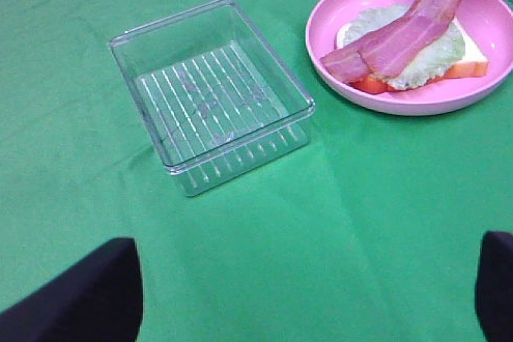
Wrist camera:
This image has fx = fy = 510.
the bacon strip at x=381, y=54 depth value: 48.9 centimetres
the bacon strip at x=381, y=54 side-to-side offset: 7.7 centimetres to the right
